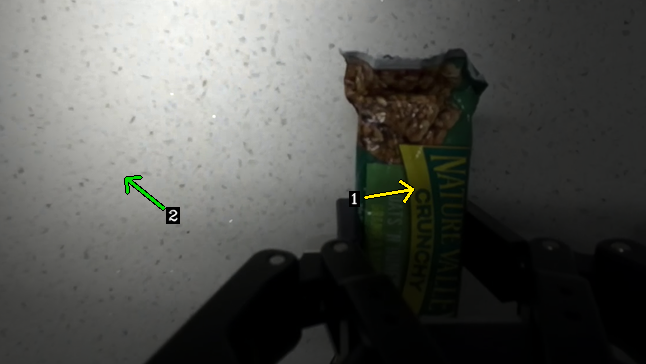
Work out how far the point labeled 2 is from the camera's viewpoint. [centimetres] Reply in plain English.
21.3 cm, roughly.
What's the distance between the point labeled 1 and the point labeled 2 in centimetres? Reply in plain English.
Around 14.4 cm, point to point.
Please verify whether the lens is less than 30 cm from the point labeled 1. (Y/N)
Y
